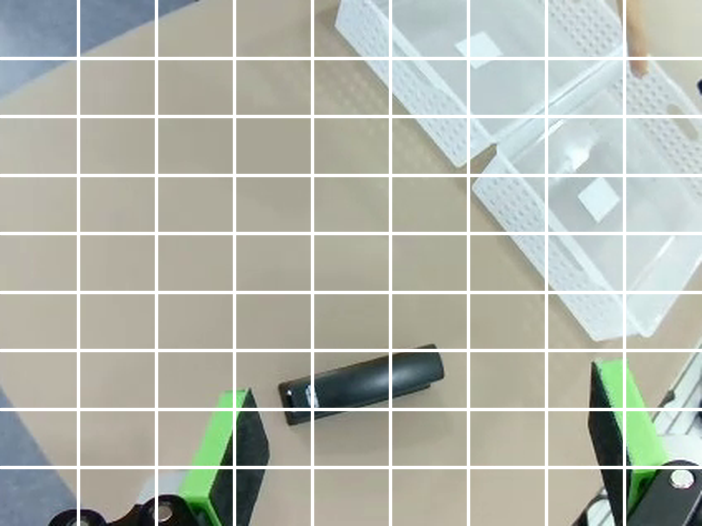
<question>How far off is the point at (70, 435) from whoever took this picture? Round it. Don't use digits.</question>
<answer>Thirty-nine centimetres</answer>
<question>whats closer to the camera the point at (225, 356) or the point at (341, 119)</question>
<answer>The point at (225, 356)</answer>
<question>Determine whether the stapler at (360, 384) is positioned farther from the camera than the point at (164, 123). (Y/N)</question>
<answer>N</answer>
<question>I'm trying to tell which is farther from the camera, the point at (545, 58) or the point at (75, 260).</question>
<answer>The point at (545, 58)</answer>
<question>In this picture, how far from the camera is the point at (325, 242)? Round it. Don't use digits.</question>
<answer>Fifty centimetres</answer>
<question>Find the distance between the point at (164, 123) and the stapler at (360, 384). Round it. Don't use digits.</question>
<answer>Twenty-seven centimetres</answer>
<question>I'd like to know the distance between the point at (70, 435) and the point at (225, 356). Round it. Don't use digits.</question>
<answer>Thirteen centimetres</answer>
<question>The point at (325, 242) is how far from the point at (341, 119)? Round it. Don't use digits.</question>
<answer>Twelve centimetres</answer>
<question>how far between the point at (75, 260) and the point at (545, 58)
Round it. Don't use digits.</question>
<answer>Fifty-five centimetres</answer>
